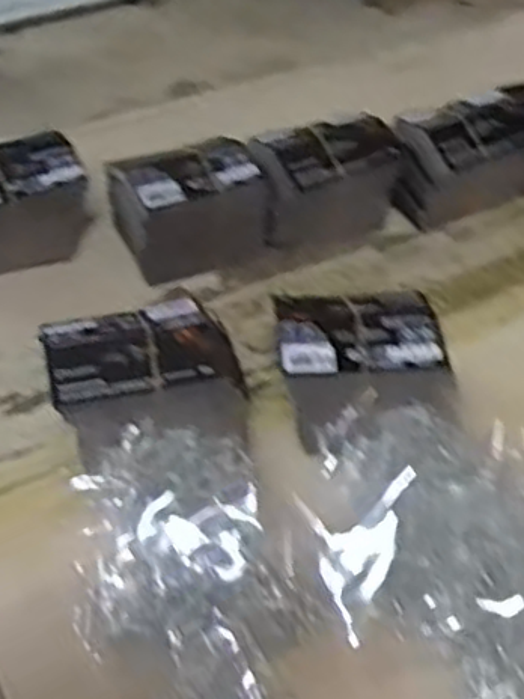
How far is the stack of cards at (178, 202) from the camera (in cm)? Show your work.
Edge pixels: (116, 227), (269, 188)
Real size ~ 11.9 cm
Apparent size = sqrt((269 - 116)**2 + (227 - 188)**2) = 158 px
Focal length ~ 940 px
Distance = focal length * real size / apparent size = 940 * 11.9 / 158 = 70.8 cm
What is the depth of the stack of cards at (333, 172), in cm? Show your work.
Edge pixels: (270, 188), (401, 162)
Real size ~ 10.5 cm
Apparent size = sqrt((401 - 270)**2 + (188 - 162)**2) = 134 px
Distance = focal length * real size / apparent size = 940 * 10.5 / 134 = 73.7 cm
